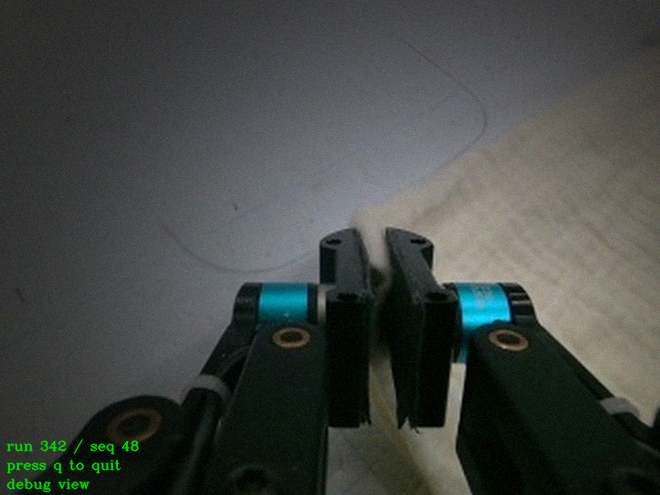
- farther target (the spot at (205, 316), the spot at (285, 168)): The spot at (285, 168).
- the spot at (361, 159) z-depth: 17.1 cm.
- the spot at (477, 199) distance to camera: 16.3 cm.
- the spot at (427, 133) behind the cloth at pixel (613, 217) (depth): 2.6 cm.
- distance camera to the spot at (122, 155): 15.6 cm.
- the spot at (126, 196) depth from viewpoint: 14.7 cm.
